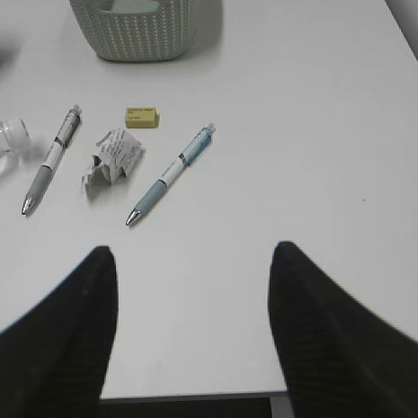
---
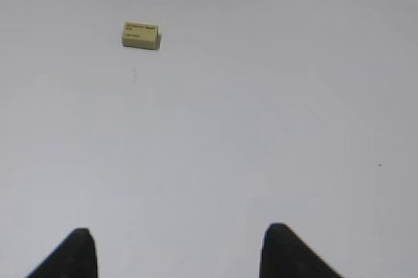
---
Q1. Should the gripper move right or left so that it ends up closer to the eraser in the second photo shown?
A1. left

